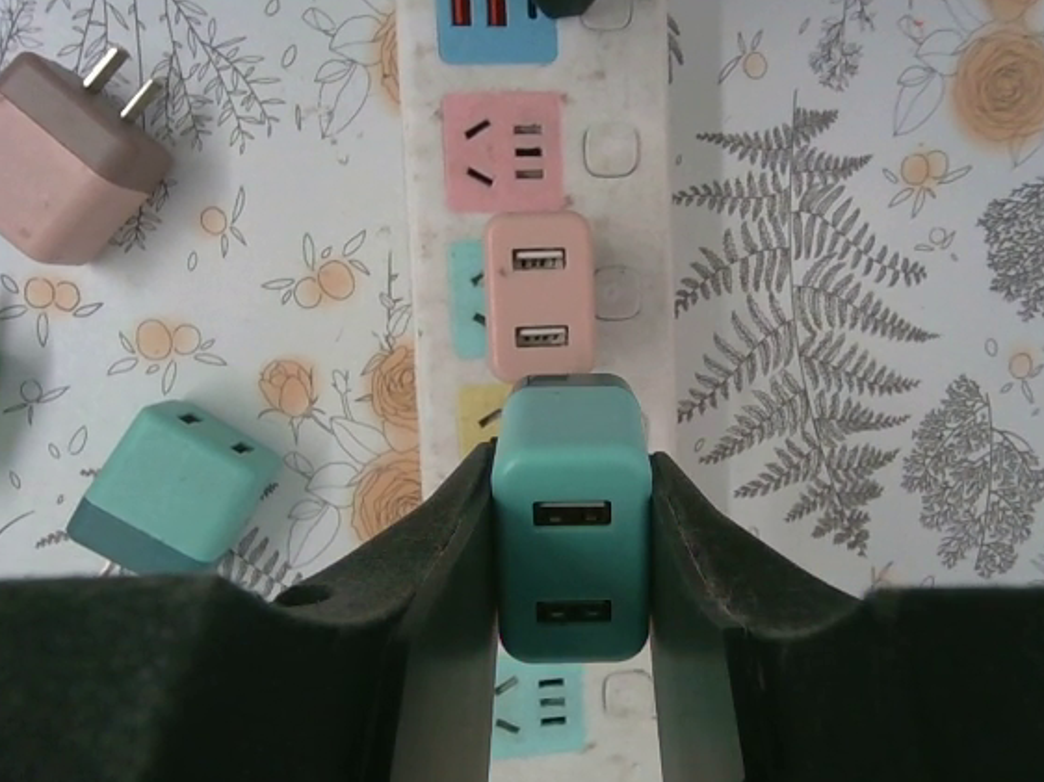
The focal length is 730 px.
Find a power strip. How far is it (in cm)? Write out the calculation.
Position in the image: (534, 112)
Edges: (409, 212), (667, 198)
Size in the image = √((667 - 409)² + (212 - 198)²) = 258 px
Physical size ≈ 7.5 cm
Distance from the camera = focal length × physical size / size in the image = 730 × 7.5 / 258 = 21.2 cm
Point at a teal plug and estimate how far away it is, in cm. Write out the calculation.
Position in the image: (175, 493)
Edges: (109, 457), (237, 534)
Size in the image = √((237 - 109)² + (534 - 457)²) = 149 px
Physical size ≈ 4.2 cm
Distance from the camera = focal length × physical size / size in the image = 730 × 4.2 / 149 = 20.6 cm
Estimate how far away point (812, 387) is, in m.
0.258
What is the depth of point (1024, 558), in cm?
27.2
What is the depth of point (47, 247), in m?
0.206
